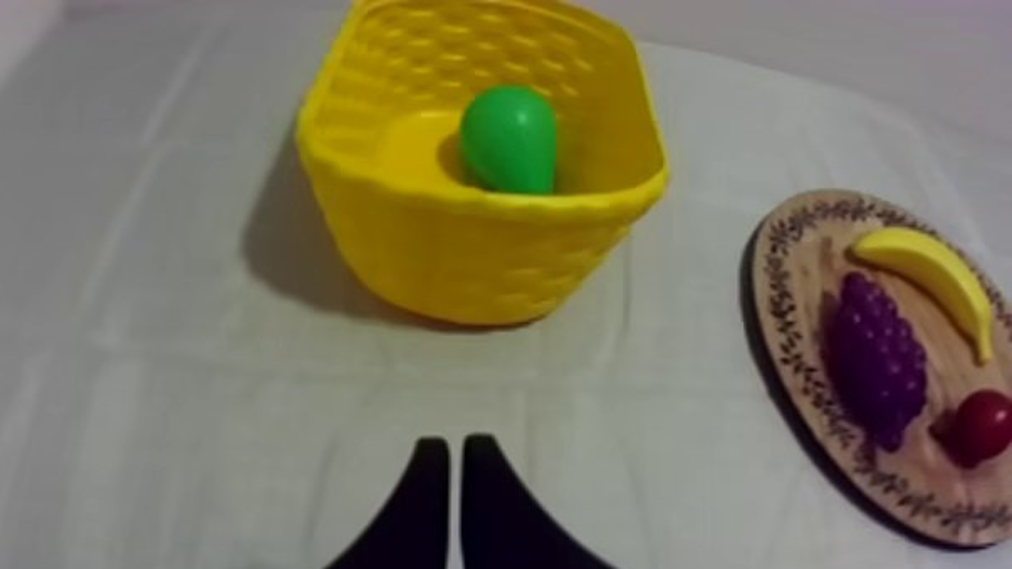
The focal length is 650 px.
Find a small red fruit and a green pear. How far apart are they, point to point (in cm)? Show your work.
Small red fruit: pixel (985, 423), depth ≈ 32.7 cm
Green pear: pixel (509, 140), depth ≈ 40.3 cm
Gap across the image ≈ 37.9 cm
Depth gap = 40.3 - 32.7 = 7.6 cm
Distance = √(gap across the image² + depth gap²) = √(37.9² + 7.6²) = 38.7 cm
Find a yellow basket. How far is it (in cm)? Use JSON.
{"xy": [455, 252], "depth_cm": 31.7}
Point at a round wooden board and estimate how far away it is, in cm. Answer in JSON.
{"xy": [799, 378], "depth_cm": 36.9}
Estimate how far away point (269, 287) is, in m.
0.384
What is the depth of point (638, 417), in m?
0.350
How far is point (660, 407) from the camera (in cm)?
35.5
